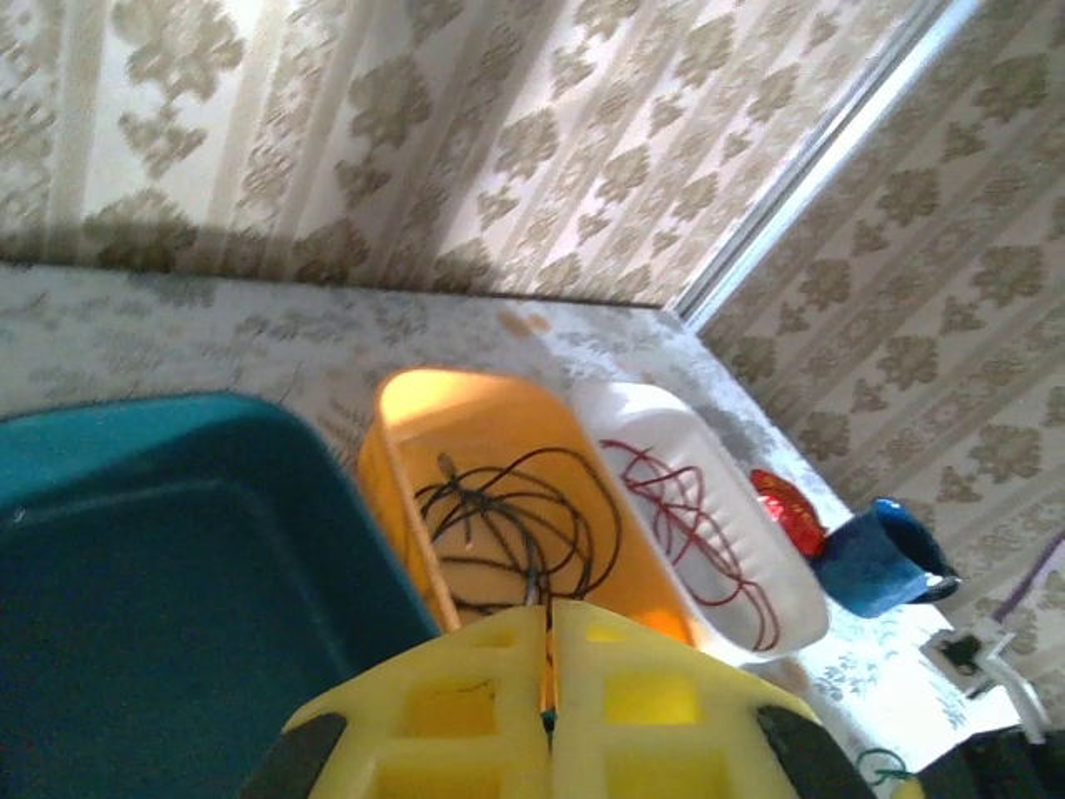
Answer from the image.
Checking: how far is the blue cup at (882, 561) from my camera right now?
57.5 centimetres.
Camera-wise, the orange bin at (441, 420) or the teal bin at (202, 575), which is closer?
The teal bin.
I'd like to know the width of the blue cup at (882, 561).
11.5 centimetres.
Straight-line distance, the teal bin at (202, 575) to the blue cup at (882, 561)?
54.2 centimetres.
